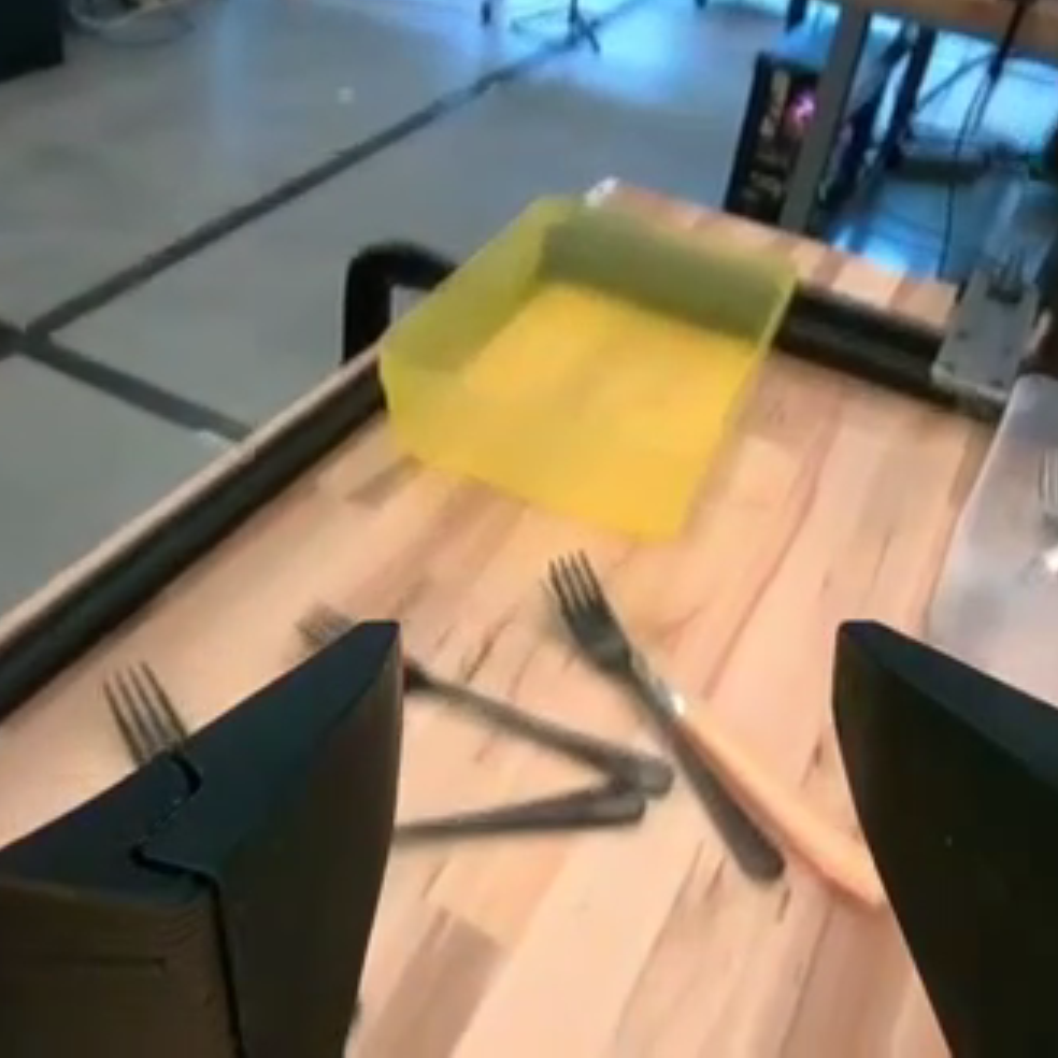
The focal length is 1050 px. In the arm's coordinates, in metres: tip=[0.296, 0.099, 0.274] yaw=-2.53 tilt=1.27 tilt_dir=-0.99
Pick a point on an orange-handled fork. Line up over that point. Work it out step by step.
Orange-handled fork: pixel (691, 766)
Where the gripper would land: below the picture
Offset right in the picture ≈ 0.093 m
Offset up in the picture ≈ 0.207 m
Picture right, in the arm's axes = (cos(yaw), sin(yaw)) = (cos(-2.53), sin(-2.53)) = (-0.819, -0.574)
Picture up, in the arm's axes = (-sin(yaw), cos(yaw)) = (0.574, -0.819)
Move = offset right * picture right + offset up * picture up = 0.093 * (-0.819, -0.574) + 0.207 * (0.574, -0.819) = (0.043, -0.223) m
Goal = tip + move = (0.296, 0.099) + (0.043, -0.223) = (0.339, -0.124) m
Distance to move = sqrt(0.043^2 + (-0.223)^2) = 0.227 m
Already lined up (within 0.02 m)? 0.227 >= 0.02, so no
